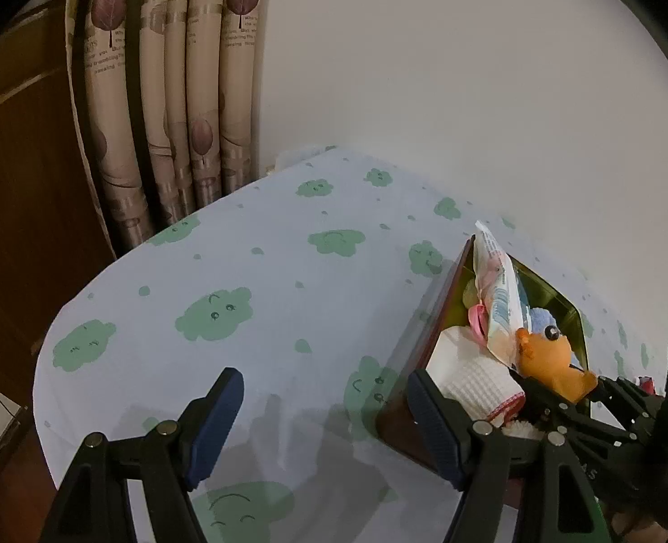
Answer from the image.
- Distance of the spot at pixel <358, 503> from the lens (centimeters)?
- about 11.6 centimeters
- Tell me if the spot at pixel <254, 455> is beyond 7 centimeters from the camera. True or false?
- true
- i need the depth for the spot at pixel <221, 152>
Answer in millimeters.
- about 599 millimeters
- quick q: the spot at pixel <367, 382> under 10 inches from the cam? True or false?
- true
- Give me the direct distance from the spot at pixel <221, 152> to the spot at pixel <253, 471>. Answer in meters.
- about 0.669 meters
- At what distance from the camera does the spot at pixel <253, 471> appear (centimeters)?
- about 12.0 centimeters
